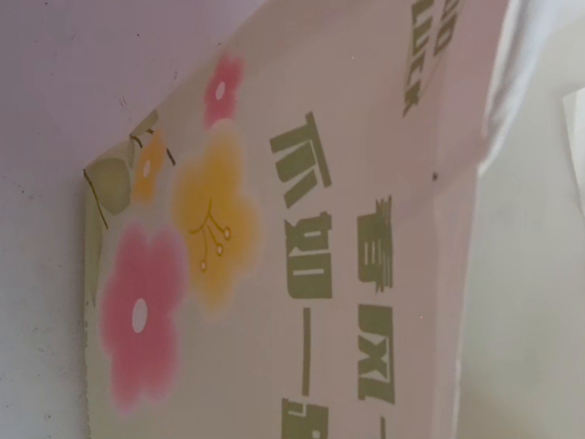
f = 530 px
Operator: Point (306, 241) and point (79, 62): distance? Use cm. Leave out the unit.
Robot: 26
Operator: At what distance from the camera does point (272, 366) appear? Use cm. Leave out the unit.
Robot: 12
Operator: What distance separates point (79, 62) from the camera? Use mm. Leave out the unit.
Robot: 333
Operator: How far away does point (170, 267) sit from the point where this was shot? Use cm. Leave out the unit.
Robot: 19
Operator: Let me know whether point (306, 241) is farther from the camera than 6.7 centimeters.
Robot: yes
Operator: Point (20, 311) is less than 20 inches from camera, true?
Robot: yes
